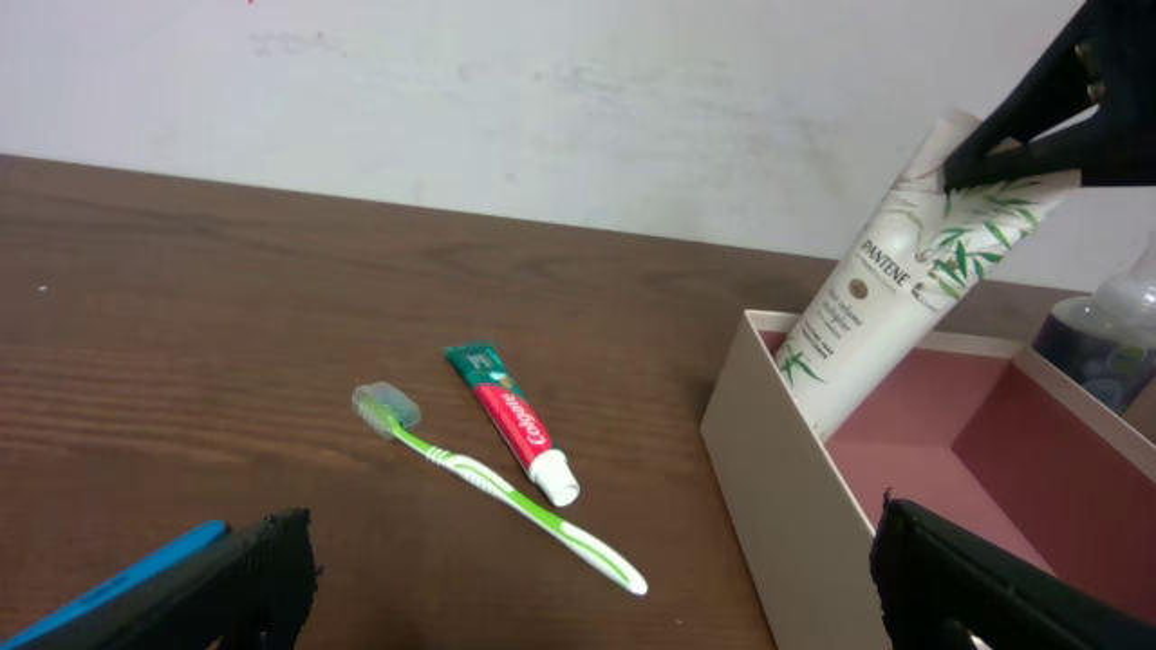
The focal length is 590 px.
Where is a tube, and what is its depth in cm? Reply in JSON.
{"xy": [932, 242], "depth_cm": 25.2}
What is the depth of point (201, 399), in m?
0.323
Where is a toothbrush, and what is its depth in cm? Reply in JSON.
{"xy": [387, 408], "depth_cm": 32.5}
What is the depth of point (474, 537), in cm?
28.2
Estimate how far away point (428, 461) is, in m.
0.316
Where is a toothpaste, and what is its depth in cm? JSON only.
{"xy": [475, 360], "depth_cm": 37.6}
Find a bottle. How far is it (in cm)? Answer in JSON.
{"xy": [1097, 333], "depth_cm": 39.1}
